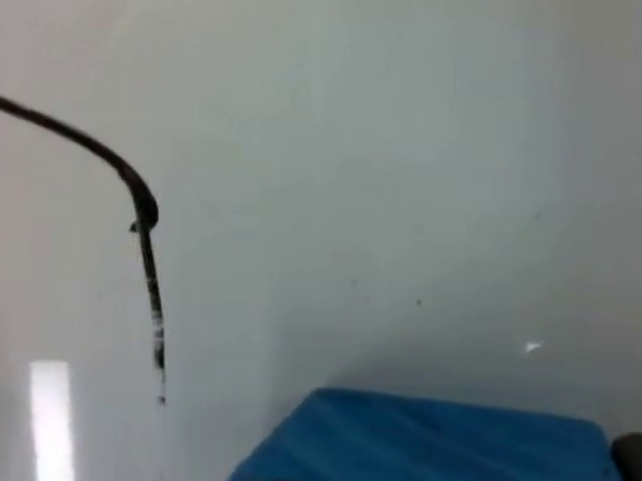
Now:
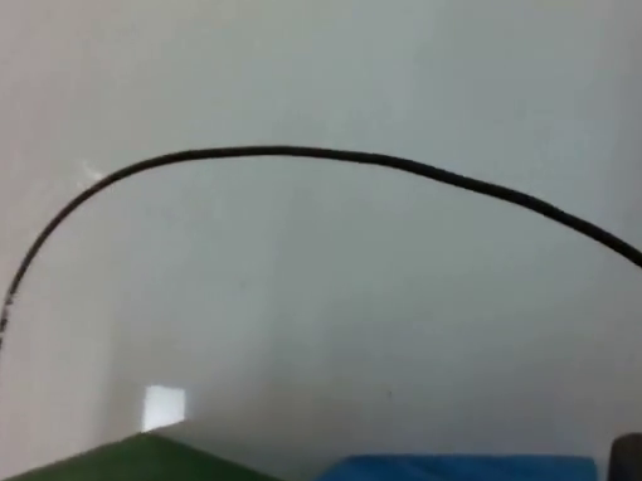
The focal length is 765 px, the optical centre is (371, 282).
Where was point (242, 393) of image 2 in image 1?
out of view
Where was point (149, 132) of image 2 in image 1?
out of view
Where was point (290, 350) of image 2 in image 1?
out of view
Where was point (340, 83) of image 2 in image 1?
out of view
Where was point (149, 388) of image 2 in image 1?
out of view
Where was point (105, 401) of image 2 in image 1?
out of view
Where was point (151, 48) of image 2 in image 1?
out of view
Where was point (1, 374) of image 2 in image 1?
out of view
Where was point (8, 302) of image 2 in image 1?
out of view
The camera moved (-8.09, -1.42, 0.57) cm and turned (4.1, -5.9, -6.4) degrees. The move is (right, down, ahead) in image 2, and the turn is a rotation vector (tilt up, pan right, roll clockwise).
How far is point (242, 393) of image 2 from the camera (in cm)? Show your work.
In image 1: out of view, so can't triangulate
Depth by eye ≈ 16.7 cm
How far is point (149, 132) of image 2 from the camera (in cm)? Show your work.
In image 1: out of view, so can't triangulate
Depth by eye ≈ 17.4 cm
